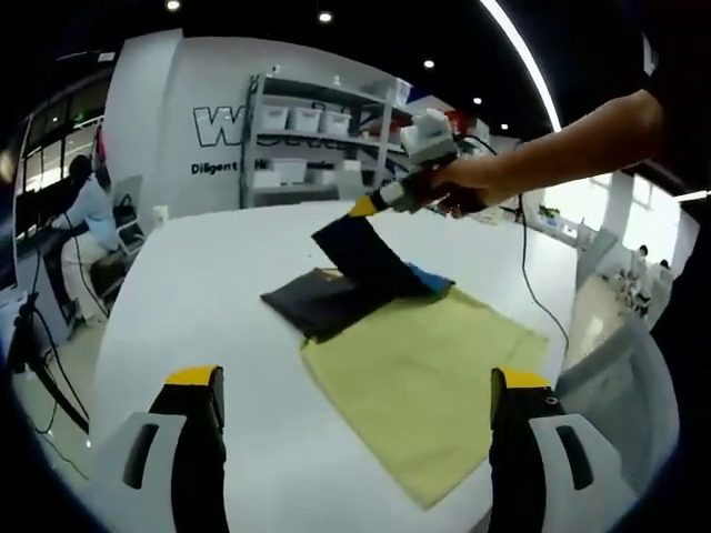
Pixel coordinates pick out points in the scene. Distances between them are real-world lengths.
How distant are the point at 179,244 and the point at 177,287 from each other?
0.264 m

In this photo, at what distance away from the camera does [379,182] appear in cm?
272.1

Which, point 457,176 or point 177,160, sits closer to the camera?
point 457,176

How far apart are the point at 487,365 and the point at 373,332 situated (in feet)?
0.579

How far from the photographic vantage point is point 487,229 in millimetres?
1198

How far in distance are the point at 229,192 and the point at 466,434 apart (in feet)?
9.059

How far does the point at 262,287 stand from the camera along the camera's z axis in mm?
410

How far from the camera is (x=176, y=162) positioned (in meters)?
1.706

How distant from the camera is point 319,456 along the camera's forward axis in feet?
0.522

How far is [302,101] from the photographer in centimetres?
230.0

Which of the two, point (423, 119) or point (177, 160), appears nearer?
point (423, 119)

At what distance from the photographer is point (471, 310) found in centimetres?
41.5

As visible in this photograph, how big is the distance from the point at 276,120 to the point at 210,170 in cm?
91.4

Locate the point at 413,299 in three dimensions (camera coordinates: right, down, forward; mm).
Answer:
(100, 62, 432)

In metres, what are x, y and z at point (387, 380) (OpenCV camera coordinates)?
(0.032, 0.135, 0.256)

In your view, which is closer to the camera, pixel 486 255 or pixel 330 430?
pixel 330 430

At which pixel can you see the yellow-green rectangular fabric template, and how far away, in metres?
(428,372), 0.271 metres

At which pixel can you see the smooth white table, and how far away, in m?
(189,311), 0.307 m

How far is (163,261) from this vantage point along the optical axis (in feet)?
1.434
